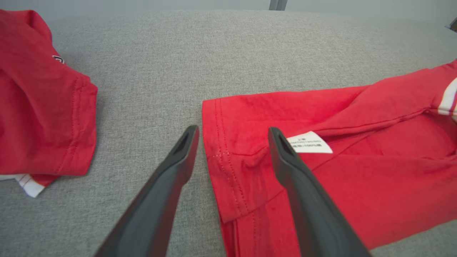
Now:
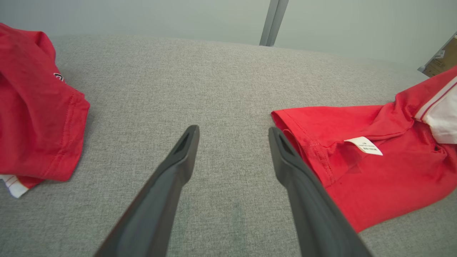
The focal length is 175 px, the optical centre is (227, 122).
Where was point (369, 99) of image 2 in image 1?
[404, 62]
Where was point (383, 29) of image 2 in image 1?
out of view
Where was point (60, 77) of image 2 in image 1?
[60, 60]
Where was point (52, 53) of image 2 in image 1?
[47, 34]
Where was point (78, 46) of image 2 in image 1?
[76, 27]
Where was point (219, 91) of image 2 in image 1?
[237, 63]
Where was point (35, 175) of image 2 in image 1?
[49, 171]
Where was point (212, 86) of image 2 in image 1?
[229, 58]
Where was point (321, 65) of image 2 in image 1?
[346, 27]
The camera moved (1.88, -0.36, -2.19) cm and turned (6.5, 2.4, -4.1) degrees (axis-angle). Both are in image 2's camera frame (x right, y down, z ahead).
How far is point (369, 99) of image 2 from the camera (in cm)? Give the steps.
In image 1: (404, 62)
Lens distortion: too large to triangulate
Estimated depth ~ 28.4 cm
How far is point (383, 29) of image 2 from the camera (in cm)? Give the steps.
In image 1: out of view, so can't triangulate
Estimated depth ~ 67.0 cm
